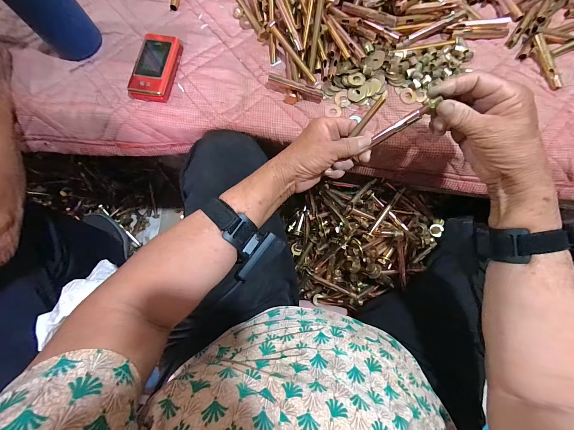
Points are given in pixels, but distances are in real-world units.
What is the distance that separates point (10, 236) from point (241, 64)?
1.247 feet

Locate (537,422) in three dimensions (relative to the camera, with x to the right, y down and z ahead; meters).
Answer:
(0.222, 0.184, 0.226)

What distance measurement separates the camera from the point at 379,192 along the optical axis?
1.581 feet

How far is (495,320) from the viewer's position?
0.28 meters

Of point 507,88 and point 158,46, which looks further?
point 158,46

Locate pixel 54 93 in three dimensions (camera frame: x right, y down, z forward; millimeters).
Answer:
(-354, -184, 386)

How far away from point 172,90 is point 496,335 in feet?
1.71

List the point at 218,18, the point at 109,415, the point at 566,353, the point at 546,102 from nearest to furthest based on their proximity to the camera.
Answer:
the point at 109,415 → the point at 566,353 → the point at 546,102 → the point at 218,18

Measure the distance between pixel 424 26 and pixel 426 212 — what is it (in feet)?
1.06

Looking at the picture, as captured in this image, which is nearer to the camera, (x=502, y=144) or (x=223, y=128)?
(x=502, y=144)

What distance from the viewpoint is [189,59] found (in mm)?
400

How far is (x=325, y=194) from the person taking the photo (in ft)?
1.58

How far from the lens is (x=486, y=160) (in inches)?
10.42

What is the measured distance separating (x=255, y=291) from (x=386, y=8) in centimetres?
47.0

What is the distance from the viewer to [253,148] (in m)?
0.38

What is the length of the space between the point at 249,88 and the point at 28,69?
352 millimetres

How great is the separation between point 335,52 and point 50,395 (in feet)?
1.55

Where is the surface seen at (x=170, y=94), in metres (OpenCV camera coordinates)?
(-0.176, -0.181, 0.383)

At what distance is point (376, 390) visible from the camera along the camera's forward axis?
10.62 inches

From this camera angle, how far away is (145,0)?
435 millimetres

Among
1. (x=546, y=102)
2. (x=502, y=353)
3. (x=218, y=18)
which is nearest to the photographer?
(x=502, y=353)

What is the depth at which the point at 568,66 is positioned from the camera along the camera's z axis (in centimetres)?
37.9

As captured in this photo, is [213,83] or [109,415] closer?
[109,415]
